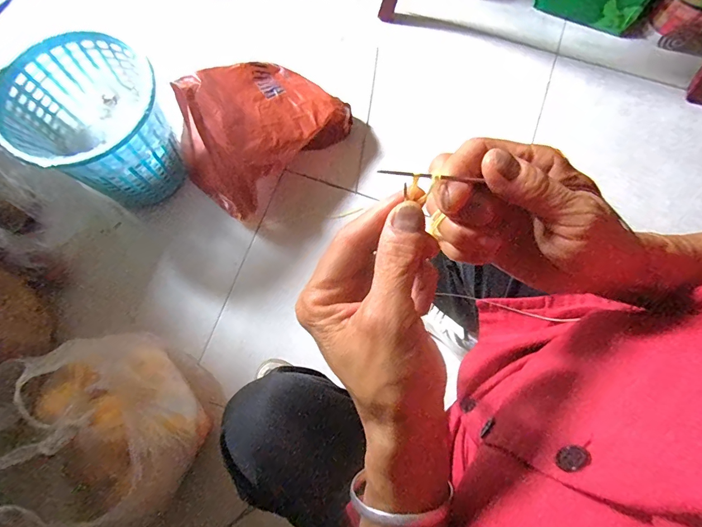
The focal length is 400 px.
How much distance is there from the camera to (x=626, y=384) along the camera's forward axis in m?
0.230

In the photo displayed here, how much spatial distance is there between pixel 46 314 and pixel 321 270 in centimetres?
80.7

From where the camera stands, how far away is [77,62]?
2.382ft

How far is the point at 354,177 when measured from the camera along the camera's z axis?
0.875 meters

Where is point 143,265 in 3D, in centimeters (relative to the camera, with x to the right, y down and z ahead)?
(-46.4, 0.6, 88.3)

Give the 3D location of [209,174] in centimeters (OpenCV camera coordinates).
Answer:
(-26.9, -16.8, 75.8)

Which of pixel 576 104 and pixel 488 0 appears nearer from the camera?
pixel 576 104

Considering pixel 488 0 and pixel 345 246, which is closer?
pixel 345 246

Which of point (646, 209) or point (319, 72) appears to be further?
point (319, 72)

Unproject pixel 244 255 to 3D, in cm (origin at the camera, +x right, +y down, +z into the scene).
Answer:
(-21.8, -1.6, 80.9)

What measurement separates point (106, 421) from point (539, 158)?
26.78 inches

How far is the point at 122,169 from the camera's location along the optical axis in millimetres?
685

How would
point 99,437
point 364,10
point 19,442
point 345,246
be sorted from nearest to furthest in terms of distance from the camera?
point 345,246
point 19,442
point 99,437
point 364,10

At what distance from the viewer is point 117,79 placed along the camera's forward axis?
754 mm

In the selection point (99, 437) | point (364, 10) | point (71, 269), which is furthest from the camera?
point (364, 10)

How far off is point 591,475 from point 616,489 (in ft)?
0.052

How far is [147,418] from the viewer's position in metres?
0.567

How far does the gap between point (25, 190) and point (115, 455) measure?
52.3 cm

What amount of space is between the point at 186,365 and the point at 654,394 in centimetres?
72.5

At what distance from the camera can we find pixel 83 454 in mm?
565

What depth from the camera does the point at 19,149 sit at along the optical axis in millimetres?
631

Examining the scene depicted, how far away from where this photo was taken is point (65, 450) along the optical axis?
552 mm

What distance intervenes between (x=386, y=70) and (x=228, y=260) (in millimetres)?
561
